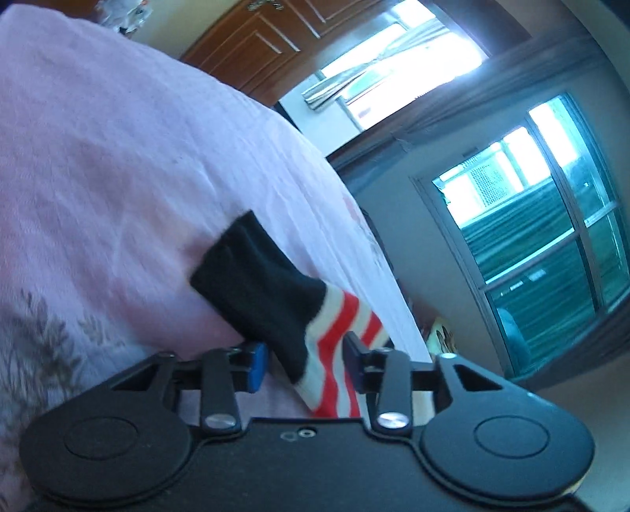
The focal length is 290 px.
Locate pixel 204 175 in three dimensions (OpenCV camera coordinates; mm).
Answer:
(-58, -52, 152)

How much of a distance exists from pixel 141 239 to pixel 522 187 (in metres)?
2.123

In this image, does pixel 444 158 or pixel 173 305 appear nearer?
pixel 173 305

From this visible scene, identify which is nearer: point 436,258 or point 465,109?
point 465,109

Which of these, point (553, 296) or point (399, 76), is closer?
point (553, 296)

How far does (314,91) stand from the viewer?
2898 millimetres

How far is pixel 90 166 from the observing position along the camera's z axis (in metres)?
0.088

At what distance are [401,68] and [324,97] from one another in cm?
97.9

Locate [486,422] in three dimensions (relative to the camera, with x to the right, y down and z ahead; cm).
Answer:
(4.3, 3.7, 5.2)

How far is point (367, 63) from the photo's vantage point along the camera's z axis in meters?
2.689

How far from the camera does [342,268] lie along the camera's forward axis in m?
0.274

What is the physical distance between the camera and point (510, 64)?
103.3cm

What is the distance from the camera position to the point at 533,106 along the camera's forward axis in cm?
117.4

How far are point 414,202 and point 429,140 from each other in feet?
1.278

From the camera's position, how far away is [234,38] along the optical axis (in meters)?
1.153

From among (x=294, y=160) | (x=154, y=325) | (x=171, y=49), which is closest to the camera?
(x=154, y=325)

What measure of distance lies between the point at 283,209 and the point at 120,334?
0.160 m

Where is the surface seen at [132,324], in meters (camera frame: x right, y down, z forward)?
(-0.064, 0.021, 0.091)

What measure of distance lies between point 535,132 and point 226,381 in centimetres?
206.9

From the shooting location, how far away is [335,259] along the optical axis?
26.7 centimetres

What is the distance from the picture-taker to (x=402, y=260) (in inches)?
67.46

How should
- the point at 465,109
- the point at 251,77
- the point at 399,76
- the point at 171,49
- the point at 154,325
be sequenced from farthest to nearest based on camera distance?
1. the point at 399,76
2. the point at 251,77
3. the point at 465,109
4. the point at 171,49
5. the point at 154,325

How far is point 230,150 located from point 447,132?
1.634m
